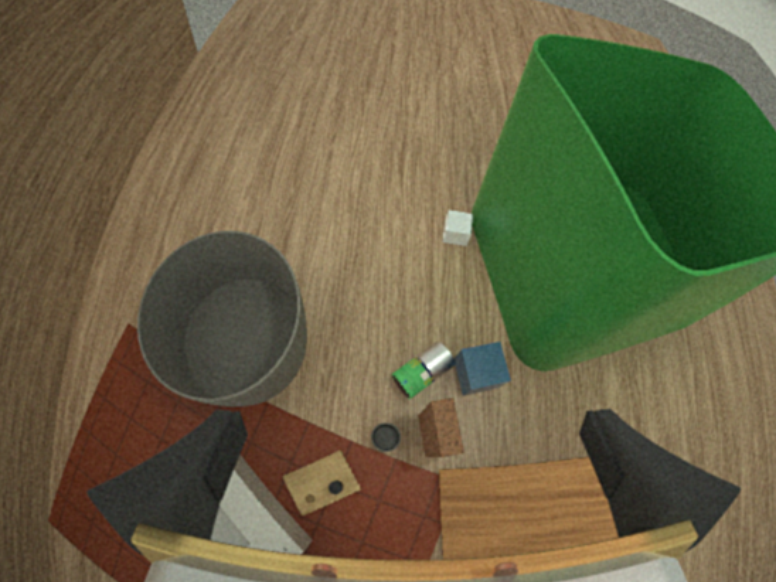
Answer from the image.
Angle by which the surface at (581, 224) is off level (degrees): 90
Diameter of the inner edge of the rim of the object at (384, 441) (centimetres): 2.7
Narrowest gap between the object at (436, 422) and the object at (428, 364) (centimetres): 1.7
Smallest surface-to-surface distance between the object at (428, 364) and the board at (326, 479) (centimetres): 9.0
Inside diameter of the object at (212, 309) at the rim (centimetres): 16.3
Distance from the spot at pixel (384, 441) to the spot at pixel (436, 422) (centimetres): 11.7
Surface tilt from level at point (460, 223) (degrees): 0
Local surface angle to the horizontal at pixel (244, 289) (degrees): 0
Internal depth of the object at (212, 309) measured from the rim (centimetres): 9.2
